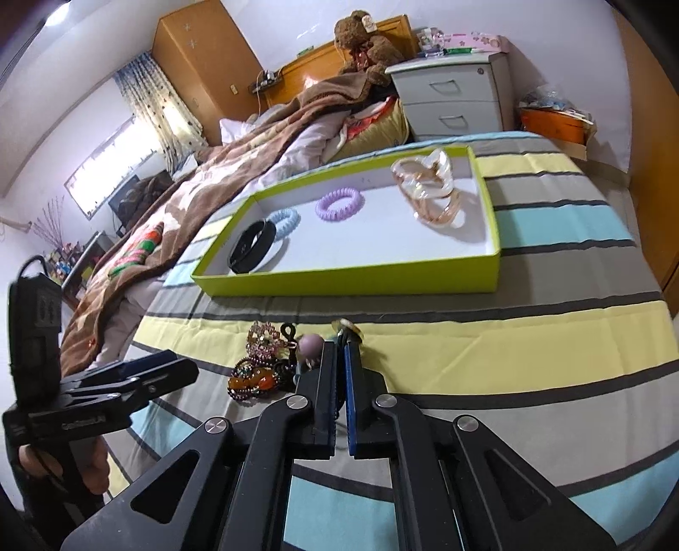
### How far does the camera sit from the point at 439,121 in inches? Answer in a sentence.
Relative to the camera, the point at 439,121 sits at a depth of 30.4 in.

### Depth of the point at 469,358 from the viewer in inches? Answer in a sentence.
The camera is separated from the point at 469,358 by 4.8 in.

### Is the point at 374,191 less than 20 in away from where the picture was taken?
Yes

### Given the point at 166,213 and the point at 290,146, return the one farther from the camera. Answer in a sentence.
Of the pair the point at 166,213 and the point at 290,146, the one farther out is the point at 166,213.

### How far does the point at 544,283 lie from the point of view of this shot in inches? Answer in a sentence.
Relative to the camera, the point at 544,283 sits at a depth of 4.9 in.

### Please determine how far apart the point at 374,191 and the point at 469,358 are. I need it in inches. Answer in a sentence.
The distance of the point at 374,191 from the point at 469,358 is about 7.8 in.

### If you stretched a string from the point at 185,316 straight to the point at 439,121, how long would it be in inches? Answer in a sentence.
Measured point to point, the point at 185,316 and the point at 439,121 are 38.7 in apart.

